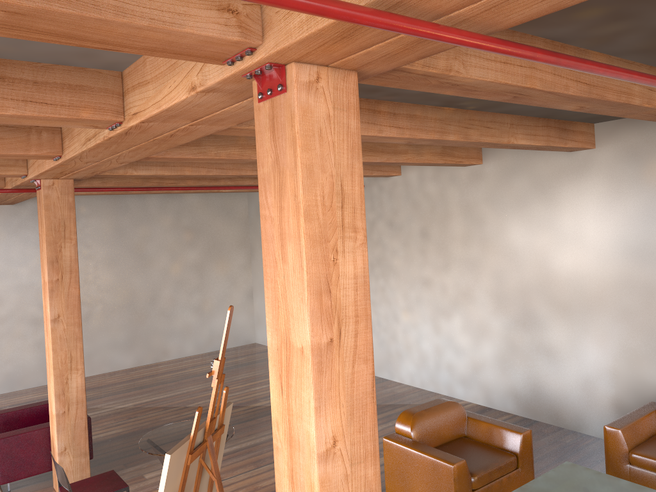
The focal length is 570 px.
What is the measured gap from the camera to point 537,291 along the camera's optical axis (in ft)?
21.9

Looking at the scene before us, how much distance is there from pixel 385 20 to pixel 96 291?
9923 mm

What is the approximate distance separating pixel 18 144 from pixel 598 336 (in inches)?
229

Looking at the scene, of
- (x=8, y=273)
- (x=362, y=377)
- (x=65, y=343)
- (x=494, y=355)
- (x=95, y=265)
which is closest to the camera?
(x=362, y=377)

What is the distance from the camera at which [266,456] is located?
6170 mm

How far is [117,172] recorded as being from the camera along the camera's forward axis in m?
5.91

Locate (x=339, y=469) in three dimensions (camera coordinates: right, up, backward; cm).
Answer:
(4, -88, -201)

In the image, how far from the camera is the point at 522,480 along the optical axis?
194 inches

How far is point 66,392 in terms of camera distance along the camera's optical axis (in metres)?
5.54

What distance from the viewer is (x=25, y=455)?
5.61 metres

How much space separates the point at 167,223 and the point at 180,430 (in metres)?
6.98

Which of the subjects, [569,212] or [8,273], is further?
[8,273]

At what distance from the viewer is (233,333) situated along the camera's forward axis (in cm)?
1181

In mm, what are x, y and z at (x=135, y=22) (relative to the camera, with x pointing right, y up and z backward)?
(-554, 569, -1632)

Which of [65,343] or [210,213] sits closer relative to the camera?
[65,343]

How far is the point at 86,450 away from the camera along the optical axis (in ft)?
18.5

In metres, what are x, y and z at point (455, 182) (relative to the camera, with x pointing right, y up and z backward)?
(1.70, 0.50, -7.58)

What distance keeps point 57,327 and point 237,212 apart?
21.7ft

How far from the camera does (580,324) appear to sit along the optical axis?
6.27m

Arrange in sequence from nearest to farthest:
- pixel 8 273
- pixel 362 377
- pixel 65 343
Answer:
1. pixel 362 377
2. pixel 65 343
3. pixel 8 273

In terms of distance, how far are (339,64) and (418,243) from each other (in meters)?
6.33

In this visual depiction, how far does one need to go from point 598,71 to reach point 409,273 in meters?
6.40

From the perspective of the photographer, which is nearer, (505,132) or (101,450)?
(505,132)
